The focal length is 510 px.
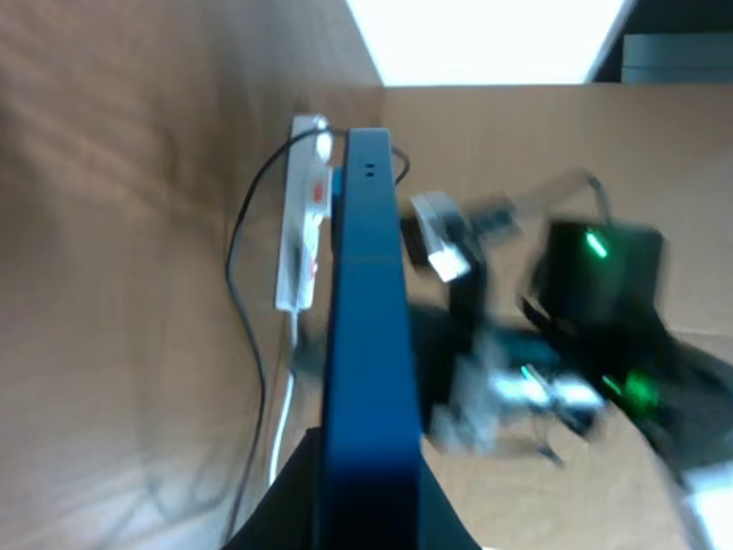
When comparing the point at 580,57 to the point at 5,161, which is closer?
the point at 5,161

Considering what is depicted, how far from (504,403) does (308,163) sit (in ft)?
1.075

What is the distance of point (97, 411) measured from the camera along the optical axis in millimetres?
295

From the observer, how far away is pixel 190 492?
16.11 inches

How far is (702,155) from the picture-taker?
811 mm

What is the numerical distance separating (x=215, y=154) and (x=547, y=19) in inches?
22.57

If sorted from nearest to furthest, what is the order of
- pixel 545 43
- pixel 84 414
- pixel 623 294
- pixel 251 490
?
pixel 84 414 < pixel 623 294 < pixel 251 490 < pixel 545 43

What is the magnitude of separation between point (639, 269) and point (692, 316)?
24.09 inches

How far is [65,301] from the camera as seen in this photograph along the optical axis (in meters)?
0.265

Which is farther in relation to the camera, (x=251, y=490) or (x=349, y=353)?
(x=251, y=490)

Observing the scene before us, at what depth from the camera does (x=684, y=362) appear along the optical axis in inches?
11.49

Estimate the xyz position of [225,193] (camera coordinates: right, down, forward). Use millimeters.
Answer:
(-117, -67, 424)

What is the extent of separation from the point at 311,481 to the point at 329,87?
2.180ft

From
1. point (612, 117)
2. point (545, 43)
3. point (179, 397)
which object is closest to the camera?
point (179, 397)

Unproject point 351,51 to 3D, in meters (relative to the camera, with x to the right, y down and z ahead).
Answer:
(-0.023, -0.334, 0.764)

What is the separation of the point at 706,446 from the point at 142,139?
14.82 inches

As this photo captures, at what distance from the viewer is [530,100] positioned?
891mm

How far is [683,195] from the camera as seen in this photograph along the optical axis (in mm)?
818

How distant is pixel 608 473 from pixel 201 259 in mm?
770

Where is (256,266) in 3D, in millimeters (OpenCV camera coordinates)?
(-106, -8, 495)

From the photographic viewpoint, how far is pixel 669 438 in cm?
29.3

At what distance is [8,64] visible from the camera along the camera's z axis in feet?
0.717

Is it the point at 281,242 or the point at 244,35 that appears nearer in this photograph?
the point at 244,35
